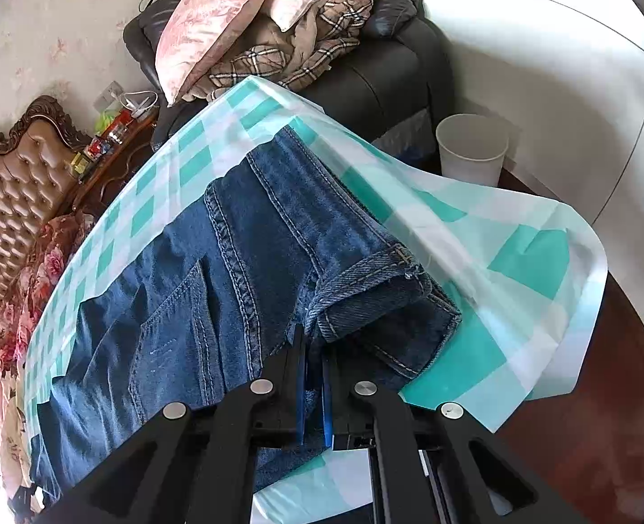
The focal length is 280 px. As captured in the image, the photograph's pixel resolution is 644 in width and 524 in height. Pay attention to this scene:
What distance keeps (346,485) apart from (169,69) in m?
0.789

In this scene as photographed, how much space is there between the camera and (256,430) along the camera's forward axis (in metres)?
0.066

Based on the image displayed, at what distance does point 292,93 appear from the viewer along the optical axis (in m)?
0.329

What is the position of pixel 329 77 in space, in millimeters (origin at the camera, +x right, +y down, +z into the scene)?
(22, -471, 588)

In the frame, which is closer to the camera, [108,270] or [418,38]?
[108,270]

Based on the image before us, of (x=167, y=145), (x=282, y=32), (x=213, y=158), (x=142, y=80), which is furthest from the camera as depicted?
(x=142, y=80)

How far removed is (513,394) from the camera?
0.106 metres

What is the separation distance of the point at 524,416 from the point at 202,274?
233 mm

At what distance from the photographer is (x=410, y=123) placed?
725mm

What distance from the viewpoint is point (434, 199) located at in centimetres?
25.5

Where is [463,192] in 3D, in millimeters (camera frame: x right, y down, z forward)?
(149, -73, 256)

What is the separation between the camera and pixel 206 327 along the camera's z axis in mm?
174

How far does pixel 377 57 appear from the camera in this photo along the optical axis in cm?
57.8

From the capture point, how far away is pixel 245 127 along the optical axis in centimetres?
31.6

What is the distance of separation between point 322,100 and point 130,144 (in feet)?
2.564

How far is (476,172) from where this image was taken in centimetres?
69.5

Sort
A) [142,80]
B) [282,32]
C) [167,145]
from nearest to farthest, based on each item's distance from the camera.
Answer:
[167,145] → [282,32] → [142,80]

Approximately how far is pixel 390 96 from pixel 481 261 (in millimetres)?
636

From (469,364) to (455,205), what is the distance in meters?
0.169

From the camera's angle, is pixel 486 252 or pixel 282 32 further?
pixel 282 32

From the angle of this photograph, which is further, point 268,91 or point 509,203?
point 268,91

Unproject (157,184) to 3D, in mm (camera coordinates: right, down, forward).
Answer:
(-255, -122, 362)

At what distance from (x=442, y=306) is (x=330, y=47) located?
71.3 centimetres
